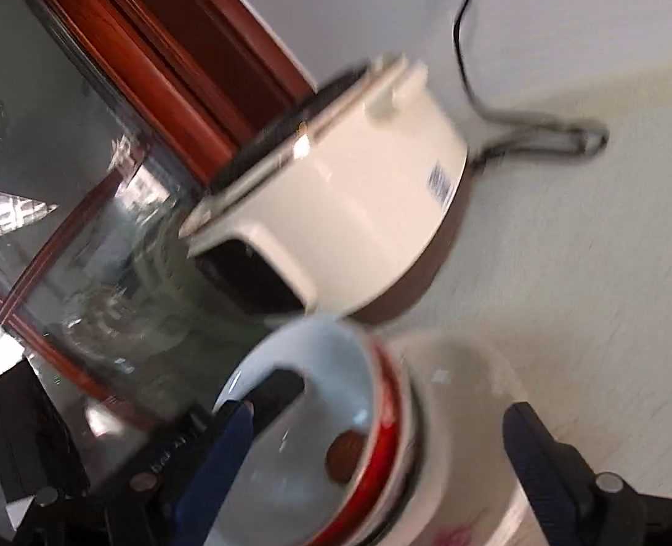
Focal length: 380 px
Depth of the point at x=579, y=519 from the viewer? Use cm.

About 5.3 cm

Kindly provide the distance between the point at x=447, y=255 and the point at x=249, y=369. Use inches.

About 8.0 in

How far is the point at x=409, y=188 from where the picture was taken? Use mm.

About 245 mm

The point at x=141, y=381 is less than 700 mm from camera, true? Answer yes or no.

Yes

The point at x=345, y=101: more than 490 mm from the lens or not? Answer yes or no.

No

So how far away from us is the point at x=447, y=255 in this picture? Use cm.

About 30.5 cm

